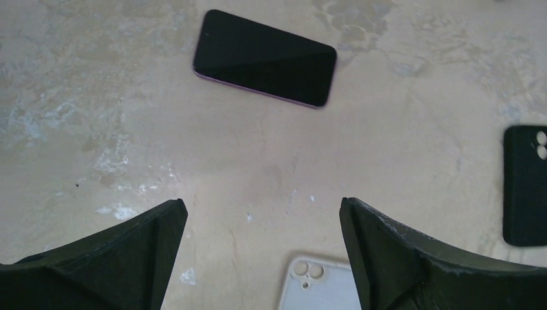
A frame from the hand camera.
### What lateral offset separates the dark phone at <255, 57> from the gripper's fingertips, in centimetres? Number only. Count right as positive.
-1.5

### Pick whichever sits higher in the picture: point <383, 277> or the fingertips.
the fingertips

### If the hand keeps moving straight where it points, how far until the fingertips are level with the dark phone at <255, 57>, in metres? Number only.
0.189

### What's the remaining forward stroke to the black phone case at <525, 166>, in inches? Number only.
5.5

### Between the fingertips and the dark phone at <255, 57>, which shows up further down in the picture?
the fingertips

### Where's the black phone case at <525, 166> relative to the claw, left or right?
right

